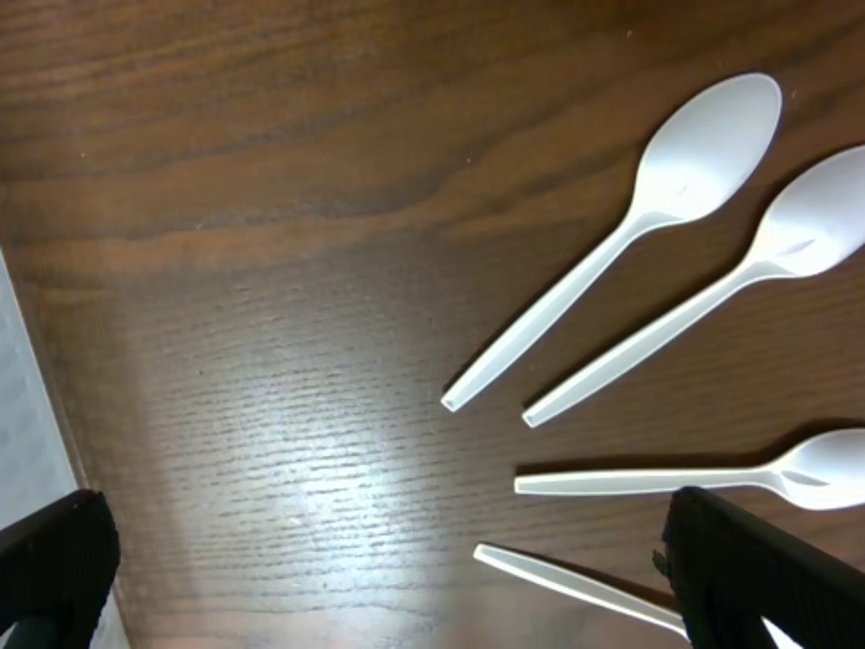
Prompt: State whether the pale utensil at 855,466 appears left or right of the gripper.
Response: Right.

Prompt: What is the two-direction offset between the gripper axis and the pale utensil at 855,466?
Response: Right: 19.5 cm and down: 8.2 cm.

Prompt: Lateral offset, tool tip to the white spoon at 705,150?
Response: Right: 11.6 cm.

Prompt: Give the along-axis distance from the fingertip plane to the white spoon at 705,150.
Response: 14.4 cm.

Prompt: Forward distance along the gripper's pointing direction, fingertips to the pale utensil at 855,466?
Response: 12.2 cm.

